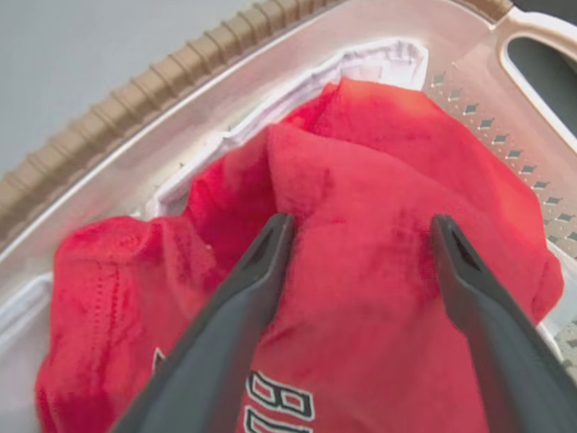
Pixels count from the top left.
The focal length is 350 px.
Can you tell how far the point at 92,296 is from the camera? 0.121 metres
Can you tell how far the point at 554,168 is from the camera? 0.167 metres
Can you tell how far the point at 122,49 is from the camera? 0.267 metres
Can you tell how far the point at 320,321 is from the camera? 0.095 metres
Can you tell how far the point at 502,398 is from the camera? 0.058 metres
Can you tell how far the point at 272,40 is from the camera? 0.120 metres
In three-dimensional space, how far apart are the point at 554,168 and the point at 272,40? 0.164 metres
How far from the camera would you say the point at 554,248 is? 0.192 metres
